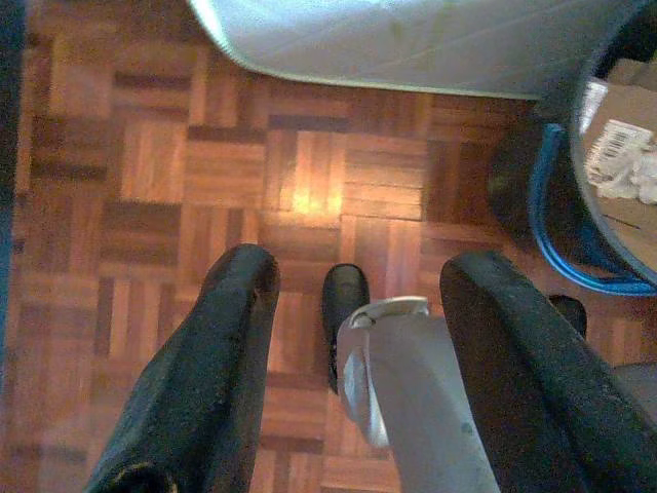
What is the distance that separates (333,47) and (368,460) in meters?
0.597

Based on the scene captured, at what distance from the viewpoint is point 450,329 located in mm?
104

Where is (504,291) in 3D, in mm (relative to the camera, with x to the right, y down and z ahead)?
(33, 8, 78)

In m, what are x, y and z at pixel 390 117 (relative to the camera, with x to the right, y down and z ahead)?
(0.089, -0.199, 0.629)

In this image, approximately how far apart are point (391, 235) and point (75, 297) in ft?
1.658

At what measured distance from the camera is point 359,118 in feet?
2.064

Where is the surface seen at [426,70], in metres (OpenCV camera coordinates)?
(0.125, -0.237, 0.545)

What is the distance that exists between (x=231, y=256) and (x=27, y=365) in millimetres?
745

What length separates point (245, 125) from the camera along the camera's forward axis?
2.081 ft

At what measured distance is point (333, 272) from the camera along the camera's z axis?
2.051ft

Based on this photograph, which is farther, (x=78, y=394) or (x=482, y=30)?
(x=78, y=394)

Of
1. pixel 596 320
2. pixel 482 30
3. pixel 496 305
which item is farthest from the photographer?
pixel 596 320

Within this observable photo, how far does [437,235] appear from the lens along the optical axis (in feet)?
2.066

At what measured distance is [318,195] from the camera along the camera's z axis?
0.634 meters

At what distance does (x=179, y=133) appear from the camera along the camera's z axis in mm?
638

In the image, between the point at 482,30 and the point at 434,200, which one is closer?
the point at 482,30

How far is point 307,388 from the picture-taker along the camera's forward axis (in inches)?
25.22

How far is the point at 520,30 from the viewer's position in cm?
42.7

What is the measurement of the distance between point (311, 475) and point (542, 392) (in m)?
0.676

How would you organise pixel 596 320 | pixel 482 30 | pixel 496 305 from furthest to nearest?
pixel 596 320
pixel 482 30
pixel 496 305

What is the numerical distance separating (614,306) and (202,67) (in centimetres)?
72.8

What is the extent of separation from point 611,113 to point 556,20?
13.9 cm

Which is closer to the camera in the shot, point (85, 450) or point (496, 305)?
point (496, 305)
